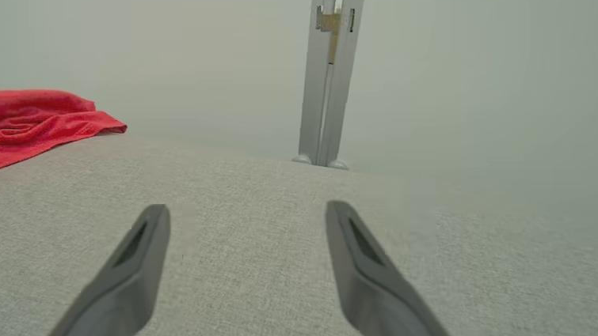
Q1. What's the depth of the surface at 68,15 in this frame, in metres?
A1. 0.741 metres, roughly.

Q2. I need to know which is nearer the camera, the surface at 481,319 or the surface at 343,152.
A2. Pretty sure it's the surface at 481,319.

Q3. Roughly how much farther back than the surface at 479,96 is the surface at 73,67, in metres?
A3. Around 0.133 metres, I think.

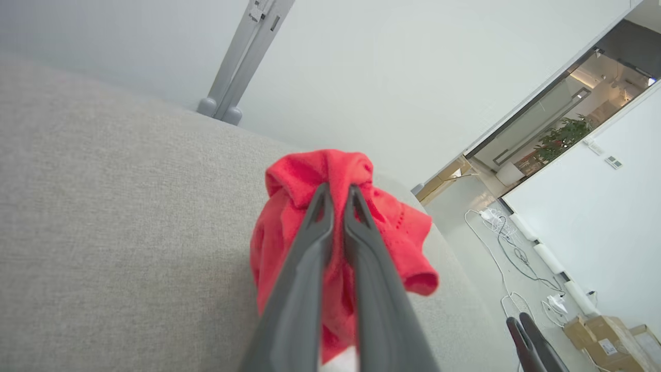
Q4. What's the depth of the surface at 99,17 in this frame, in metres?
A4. 0.461 metres, roughly.

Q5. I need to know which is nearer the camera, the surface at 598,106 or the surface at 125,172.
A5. Pretty sure it's the surface at 125,172.

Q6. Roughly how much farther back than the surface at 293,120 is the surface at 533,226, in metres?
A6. Around 2.314 metres, I think.

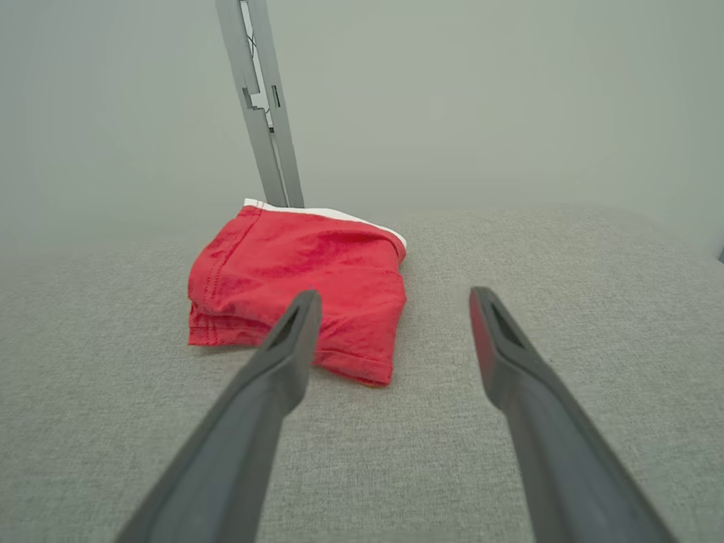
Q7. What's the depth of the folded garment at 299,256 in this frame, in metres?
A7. 0.301 metres, roughly.

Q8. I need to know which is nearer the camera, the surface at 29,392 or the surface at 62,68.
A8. Pretty sure it's the surface at 29,392.

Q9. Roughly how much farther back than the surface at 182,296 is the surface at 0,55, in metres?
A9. Around 0.309 metres, I think.

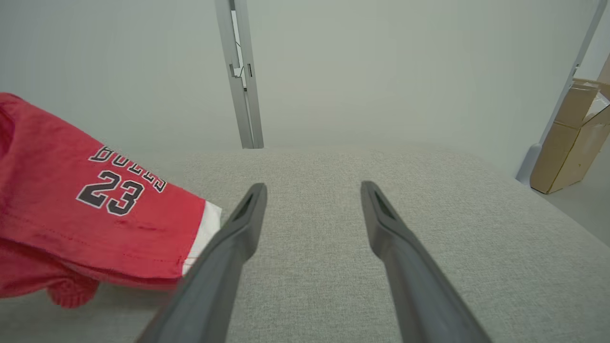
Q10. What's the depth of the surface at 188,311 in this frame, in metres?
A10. 0.055 metres, roughly.

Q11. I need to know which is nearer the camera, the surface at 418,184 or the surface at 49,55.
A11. Pretty sure it's the surface at 418,184.

